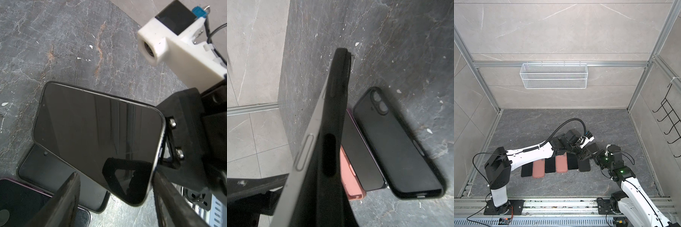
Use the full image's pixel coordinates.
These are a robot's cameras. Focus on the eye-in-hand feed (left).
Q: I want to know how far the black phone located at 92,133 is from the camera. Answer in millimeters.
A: 120 mm.
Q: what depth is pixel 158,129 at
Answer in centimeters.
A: 9.5 cm.
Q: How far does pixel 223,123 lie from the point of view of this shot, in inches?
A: 2.6 in.
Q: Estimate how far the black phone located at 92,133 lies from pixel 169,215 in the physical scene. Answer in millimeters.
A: 79 mm.
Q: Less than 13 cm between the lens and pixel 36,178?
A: No.
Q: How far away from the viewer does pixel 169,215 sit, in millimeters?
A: 64 mm.
